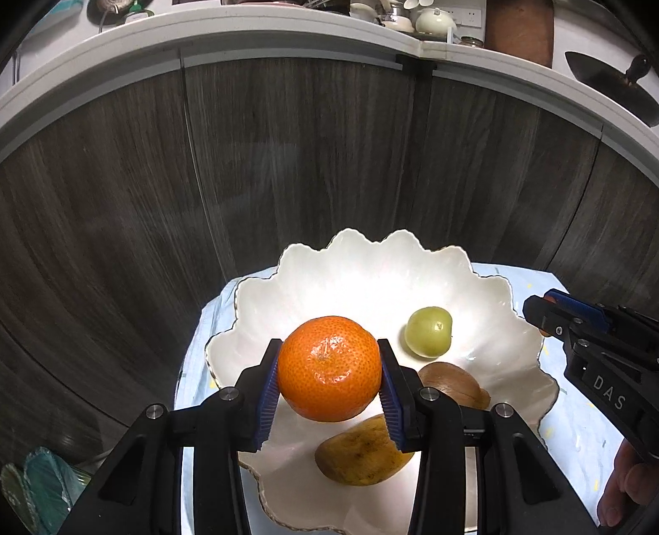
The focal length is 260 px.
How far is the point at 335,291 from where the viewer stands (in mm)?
264

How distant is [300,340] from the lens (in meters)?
0.094

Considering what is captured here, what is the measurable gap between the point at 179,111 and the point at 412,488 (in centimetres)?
42.8

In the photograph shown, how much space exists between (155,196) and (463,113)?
524mm

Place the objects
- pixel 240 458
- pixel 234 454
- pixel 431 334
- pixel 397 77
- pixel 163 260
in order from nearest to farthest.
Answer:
pixel 234 454 → pixel 240 458 → pixel 431 334 → pixel 163 260 → pixel 397 77

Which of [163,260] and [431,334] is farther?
[163,260]

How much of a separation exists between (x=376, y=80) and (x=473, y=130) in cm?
20.1

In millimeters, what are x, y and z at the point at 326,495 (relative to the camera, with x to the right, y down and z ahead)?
(-2, 150, 121)

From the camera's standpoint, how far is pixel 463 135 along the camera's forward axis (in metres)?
0.406

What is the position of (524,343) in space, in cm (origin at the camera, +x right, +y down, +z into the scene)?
(18.5, 6.9, 18.6)

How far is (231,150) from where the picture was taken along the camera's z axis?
29.5 centimetres

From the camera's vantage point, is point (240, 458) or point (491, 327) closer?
point (240, 458)

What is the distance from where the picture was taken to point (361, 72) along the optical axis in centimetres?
34.3

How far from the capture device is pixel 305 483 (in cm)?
12.6

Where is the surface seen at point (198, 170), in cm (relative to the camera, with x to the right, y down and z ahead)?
(-16.4, -12.5, 28.1)

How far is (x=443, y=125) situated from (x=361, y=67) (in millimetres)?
203

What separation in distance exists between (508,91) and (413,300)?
40.5cm

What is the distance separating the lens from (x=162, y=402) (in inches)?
16.70

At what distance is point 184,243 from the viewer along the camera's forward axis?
319 millimetres

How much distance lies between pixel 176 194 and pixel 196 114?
0.104 metres

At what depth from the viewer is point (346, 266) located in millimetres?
268

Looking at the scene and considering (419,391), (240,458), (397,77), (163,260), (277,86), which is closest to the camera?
(419,391)

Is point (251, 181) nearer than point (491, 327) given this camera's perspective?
No
